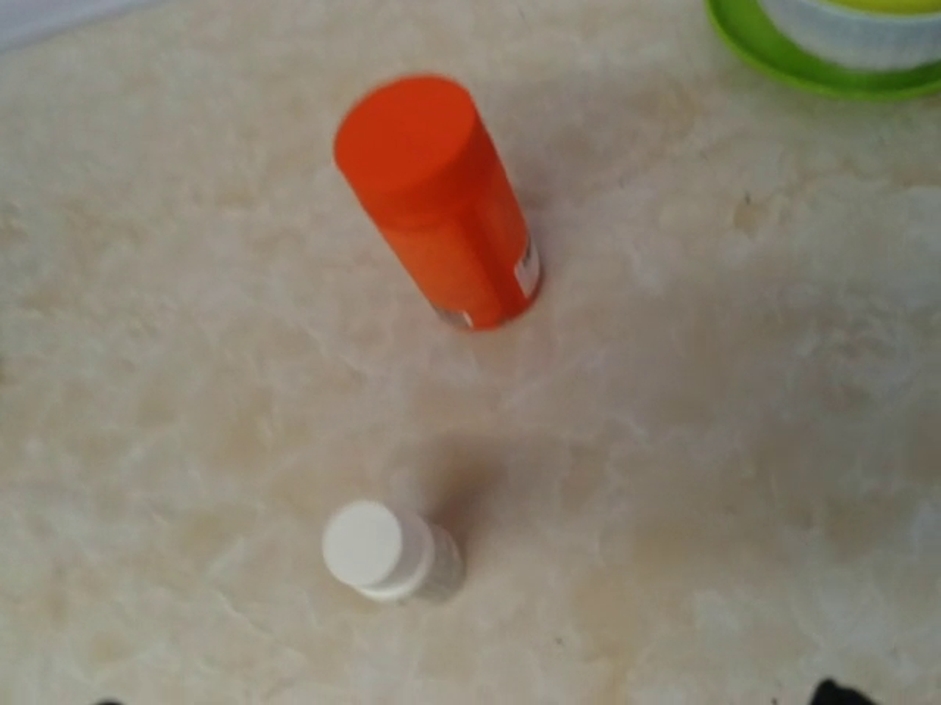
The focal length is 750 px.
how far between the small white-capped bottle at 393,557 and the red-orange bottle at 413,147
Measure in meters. 0.132 meters
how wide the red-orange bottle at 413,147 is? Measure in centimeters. 4.9 centimeters
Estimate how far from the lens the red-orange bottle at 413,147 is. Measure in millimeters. 240 millimeters
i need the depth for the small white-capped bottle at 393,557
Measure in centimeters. 23.1 centimeters
